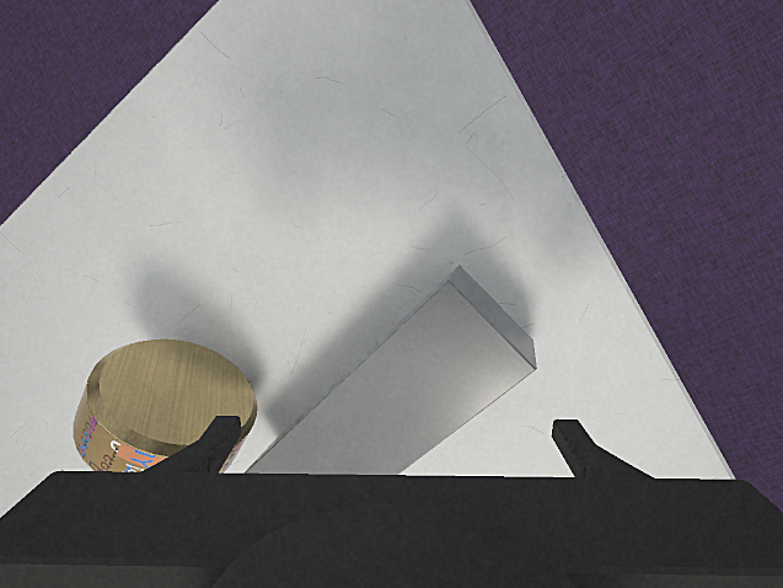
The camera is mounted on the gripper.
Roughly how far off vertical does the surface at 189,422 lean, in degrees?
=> 0
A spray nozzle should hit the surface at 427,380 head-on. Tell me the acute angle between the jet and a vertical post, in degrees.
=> 0
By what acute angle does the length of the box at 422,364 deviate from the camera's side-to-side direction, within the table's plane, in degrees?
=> 46
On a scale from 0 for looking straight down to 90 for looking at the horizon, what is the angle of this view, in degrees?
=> 21
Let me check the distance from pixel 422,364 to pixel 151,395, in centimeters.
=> 14
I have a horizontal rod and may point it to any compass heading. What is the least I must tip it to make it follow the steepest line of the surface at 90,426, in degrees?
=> 19
